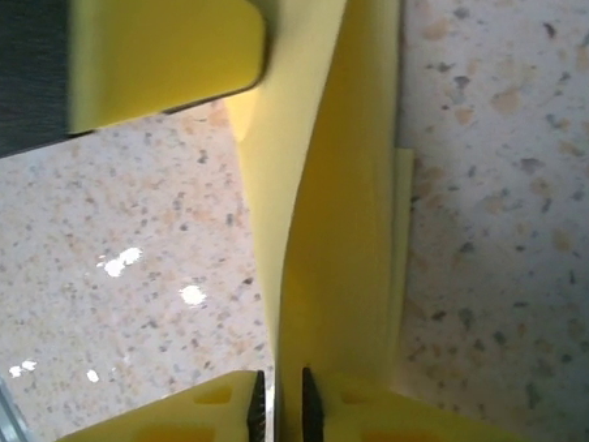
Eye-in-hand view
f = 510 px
By my estimate, the paper at pixel (329, 188) is ten centimetres from the camera.
By my estimate, pixel (415, 211) is nine centimetres from the camera.
By my estimate, pixel (386, 313) is ten centimetres from the camera.
